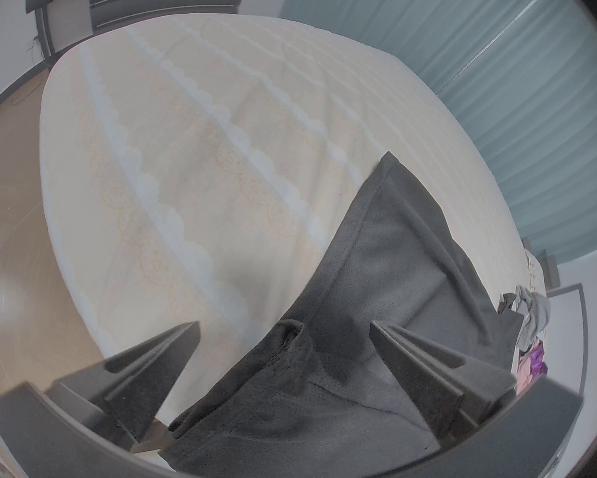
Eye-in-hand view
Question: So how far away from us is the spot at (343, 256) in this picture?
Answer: 13.2 cm

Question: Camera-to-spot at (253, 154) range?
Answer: 12.9 cm

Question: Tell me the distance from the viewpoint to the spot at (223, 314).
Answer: 9.3 cm

